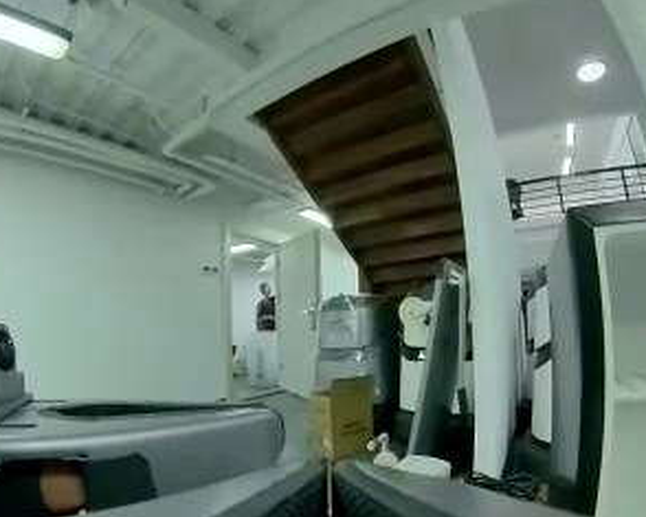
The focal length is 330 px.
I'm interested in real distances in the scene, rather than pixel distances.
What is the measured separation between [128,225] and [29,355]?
1.764 metres

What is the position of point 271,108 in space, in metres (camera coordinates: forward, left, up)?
(3.013, 0.478, 1.410)

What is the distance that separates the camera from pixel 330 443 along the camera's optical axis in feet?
7.374

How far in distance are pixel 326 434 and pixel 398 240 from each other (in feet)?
7.233

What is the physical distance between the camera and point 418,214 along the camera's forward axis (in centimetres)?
345.1

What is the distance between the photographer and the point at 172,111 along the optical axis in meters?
3.078

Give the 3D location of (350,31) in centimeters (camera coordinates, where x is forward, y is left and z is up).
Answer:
(201.8, -18.1, 150.7)

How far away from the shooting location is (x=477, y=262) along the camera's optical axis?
1545 millimetres

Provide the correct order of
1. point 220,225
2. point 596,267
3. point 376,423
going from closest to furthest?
point 596,267 < point 376,423 < point 220,225

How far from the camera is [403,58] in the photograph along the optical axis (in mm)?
2311

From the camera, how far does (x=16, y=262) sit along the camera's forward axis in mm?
2570

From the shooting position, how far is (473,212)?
161.1 cm

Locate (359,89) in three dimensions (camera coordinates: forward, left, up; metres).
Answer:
(2.622, -0.297, 1.399)

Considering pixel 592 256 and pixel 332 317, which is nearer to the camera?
pixel 592 256

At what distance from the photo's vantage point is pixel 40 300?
2.702 meters

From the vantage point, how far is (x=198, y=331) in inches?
161.18

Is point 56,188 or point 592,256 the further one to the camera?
point 56,188

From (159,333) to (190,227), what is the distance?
4.662 feet

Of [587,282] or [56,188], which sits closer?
[587,282]

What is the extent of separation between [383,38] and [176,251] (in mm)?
3296

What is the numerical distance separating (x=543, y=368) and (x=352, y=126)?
237.7cm

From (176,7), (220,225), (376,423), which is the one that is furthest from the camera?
(220,225)

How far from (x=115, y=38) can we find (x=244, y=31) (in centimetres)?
100.7
